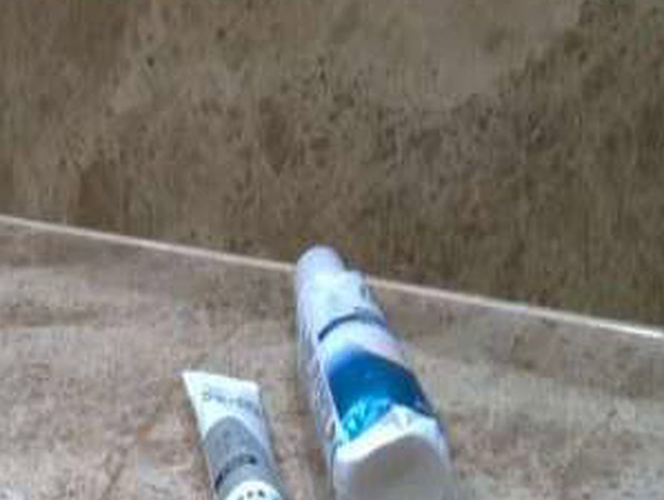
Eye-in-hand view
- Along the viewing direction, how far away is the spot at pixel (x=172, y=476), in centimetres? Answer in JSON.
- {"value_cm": 26.9}
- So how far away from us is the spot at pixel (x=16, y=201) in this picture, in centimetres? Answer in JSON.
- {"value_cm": 46.7}
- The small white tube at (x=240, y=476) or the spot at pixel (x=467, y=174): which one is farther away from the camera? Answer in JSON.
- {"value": "spot at pixel (x=467, y=174)"}
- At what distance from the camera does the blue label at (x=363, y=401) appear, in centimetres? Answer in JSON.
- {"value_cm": 24.2}
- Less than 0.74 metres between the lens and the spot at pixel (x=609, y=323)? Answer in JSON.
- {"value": true}
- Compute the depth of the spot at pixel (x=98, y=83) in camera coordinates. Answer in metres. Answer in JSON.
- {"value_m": 0.424}
